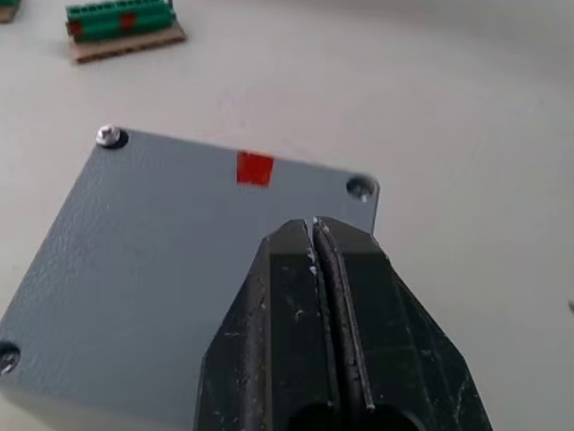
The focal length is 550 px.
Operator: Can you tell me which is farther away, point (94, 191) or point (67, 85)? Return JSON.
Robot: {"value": "point (67, 85)"}
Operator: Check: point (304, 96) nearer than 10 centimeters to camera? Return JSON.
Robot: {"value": false}
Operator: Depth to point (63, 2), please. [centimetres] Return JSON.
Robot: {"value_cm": 25.2}
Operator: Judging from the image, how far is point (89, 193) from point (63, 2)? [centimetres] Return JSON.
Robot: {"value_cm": 16.6}
